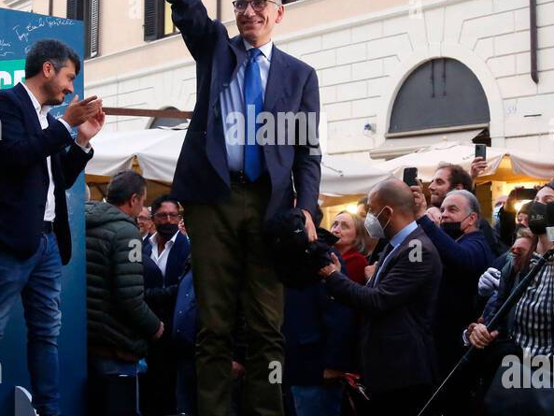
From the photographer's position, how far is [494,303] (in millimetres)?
4383

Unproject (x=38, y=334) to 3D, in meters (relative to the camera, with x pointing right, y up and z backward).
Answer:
(-1.12, -0.59, -4.41)

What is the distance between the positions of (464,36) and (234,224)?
429 inches

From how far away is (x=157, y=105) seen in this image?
63.8 ft

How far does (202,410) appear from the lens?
3493 mm

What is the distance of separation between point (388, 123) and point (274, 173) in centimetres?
1153

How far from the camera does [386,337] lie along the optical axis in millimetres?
4573

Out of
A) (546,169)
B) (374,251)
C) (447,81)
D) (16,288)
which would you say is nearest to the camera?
(16,288)

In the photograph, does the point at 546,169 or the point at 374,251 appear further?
the point at 546,169

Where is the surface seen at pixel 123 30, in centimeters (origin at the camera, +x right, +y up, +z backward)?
(-337, 390, -2040)

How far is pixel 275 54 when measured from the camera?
3695mm

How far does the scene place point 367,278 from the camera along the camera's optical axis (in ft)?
17.7

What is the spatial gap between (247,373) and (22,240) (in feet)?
4.06

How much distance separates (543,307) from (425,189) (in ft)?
14.9

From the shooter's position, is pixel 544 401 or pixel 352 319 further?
pixel 352 319

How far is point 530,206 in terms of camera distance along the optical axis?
13.5 ft

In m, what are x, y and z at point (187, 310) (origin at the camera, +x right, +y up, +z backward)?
(-0.56, -0.64, -5.83)

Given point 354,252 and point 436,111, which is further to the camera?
point 436,111

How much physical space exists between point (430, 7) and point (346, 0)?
183 centimetres

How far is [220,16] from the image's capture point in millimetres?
17597

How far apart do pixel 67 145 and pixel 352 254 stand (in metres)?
2.03

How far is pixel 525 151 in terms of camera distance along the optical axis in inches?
497

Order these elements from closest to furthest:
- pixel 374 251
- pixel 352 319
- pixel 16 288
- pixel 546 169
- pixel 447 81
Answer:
pixel 16 288 → pixel 352 319 → pixel 374 251 → pixel 546 169 → pixel 447 81
